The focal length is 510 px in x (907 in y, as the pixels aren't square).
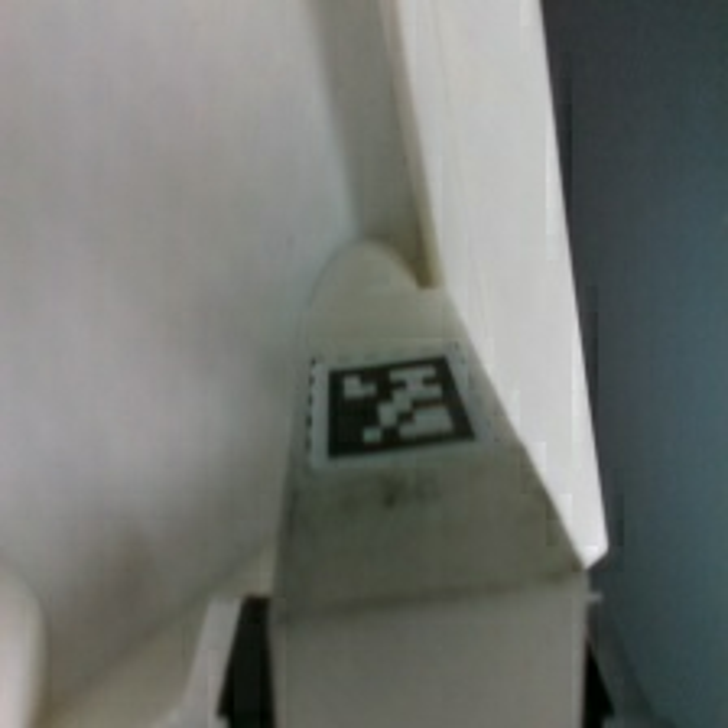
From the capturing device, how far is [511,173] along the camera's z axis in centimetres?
10.8

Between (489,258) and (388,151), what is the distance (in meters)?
0.033

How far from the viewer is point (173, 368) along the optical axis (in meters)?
0.133

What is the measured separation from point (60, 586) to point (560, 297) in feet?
0.449

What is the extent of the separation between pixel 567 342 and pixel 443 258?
0.106 ft

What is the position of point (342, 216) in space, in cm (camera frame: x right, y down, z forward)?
(-0.7, -2.1, 13.1)

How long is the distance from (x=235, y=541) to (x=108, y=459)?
0.035 meters

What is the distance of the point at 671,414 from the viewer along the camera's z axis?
159 mm

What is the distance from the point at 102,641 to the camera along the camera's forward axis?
0.146 metres

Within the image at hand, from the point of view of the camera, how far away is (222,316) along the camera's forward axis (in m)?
0.133

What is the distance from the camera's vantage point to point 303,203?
0.425 ft

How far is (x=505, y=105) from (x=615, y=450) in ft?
0.280

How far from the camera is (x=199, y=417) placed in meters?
0.137

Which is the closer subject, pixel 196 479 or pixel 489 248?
pixel 489 248

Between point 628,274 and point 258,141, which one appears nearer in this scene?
point 258,141

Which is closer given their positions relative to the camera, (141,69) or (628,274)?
(141,69)

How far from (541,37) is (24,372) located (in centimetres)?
12.9

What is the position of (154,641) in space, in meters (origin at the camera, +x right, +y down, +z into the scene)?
(-0.059, 0.044, 0.142)

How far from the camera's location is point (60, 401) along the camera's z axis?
13.1 centimetres

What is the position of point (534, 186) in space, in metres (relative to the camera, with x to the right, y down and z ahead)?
(0.035, -0.021, 0.110)

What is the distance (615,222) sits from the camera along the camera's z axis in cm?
14.5
